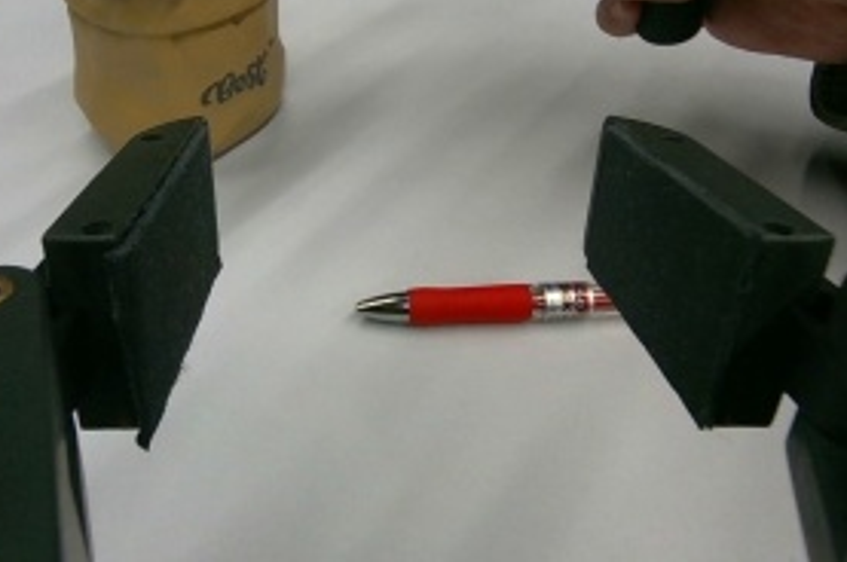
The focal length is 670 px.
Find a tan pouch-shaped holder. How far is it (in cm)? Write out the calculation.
Position in the image: (178, 56)
Endpoints: (70, 29), (275, 21)
Size in pixels = √((275 − 70)² + (29 − 21)²) = 205 px
Actual size ≈ 7.3 cm
Distance from the camera = focal length × actual size / size in pixels = 670 × 7.3 / 205 = 23.9 cm
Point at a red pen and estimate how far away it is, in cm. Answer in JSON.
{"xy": [548, 300], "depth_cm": 20.8}
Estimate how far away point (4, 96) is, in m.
0.298
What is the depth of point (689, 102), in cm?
29.6
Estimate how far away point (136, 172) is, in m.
0.091
